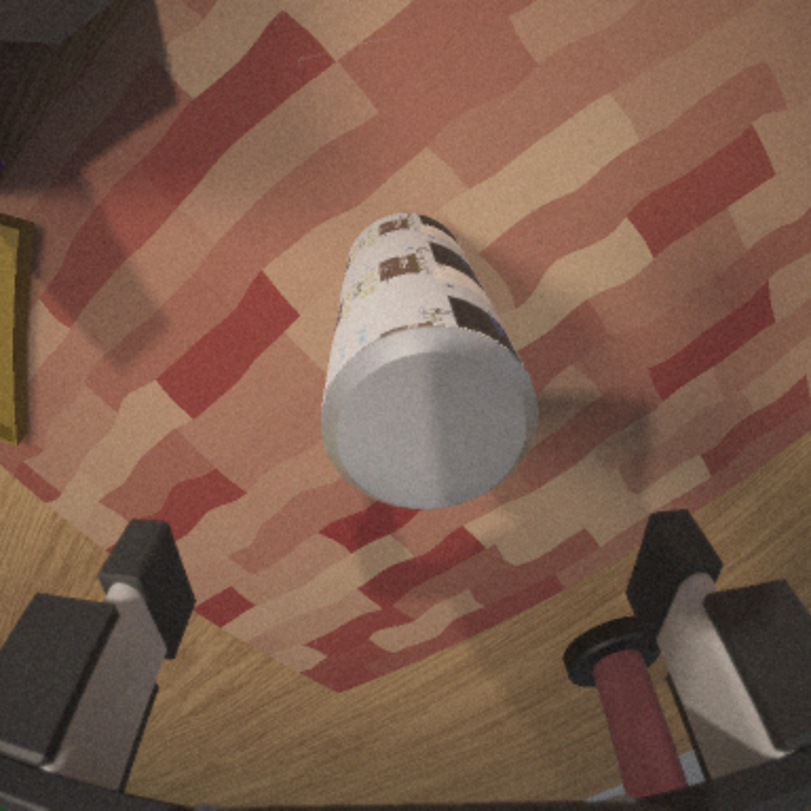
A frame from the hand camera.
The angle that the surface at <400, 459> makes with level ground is 0°.
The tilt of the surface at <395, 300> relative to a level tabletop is 90°.
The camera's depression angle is 58°.
